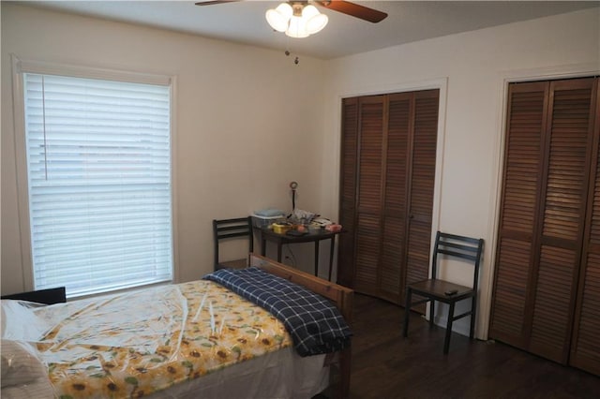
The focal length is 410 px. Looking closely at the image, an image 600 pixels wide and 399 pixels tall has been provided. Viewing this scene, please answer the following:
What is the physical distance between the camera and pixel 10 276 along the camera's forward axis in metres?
2.87

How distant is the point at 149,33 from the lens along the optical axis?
10.7 feet

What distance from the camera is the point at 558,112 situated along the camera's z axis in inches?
111

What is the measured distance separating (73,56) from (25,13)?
0.37m

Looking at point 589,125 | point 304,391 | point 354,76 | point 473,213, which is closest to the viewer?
point 304,391

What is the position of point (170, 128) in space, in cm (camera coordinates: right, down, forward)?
(-109, -59, 341)

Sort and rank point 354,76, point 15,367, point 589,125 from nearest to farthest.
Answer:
point 15,367
point 589,125
point 354,76

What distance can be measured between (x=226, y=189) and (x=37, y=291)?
1.66m

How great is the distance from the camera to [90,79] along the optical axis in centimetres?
303

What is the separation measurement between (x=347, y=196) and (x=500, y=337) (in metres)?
1.90

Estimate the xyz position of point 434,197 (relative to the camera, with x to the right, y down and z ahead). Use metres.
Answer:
(1.15, -0.02, 3.50)

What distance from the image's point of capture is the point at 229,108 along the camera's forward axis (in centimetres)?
373

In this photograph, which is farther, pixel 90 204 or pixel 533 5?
pixel 90 204

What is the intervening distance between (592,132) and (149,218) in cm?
332

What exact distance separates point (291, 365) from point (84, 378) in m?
0.96

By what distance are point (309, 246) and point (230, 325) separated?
241 centimetres

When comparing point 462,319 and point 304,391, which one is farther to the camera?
point 462,319

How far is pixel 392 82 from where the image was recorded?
12.3 ft

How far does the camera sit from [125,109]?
321 centimetres

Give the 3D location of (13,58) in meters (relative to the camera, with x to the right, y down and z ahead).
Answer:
(-1.92, -0.95, 2.74)

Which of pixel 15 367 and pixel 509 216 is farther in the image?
pixel 509 216

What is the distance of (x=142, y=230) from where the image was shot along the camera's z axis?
339 cm

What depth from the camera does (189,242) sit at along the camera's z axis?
3621 mm
